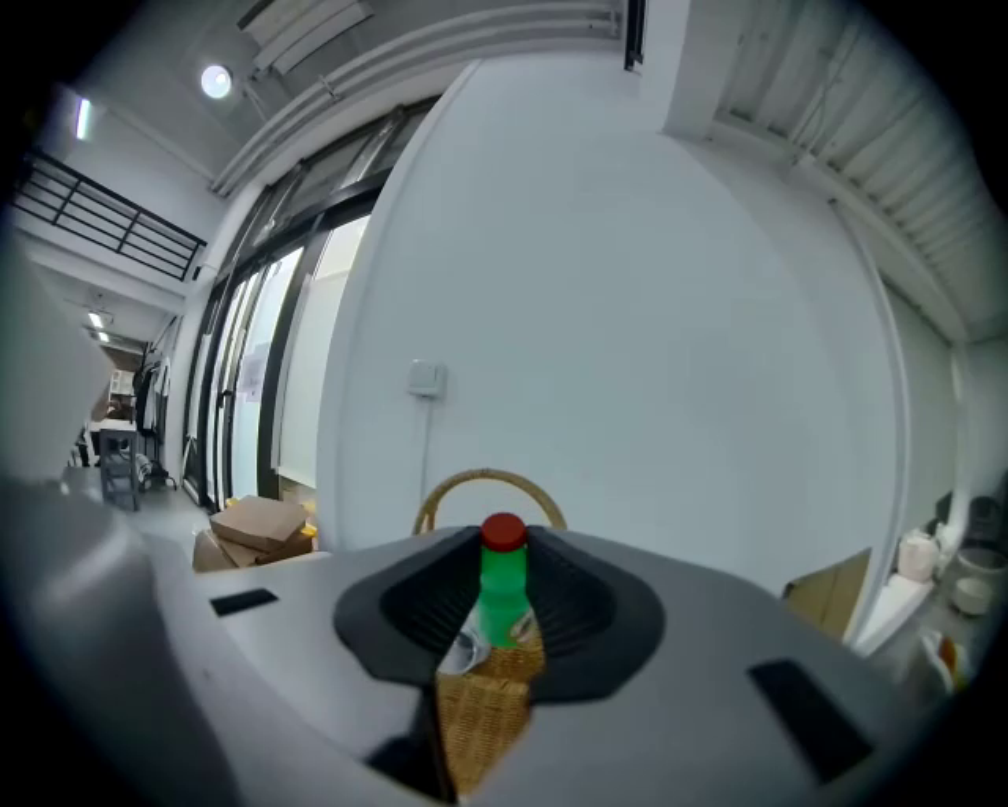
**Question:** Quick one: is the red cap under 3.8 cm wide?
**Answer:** yes

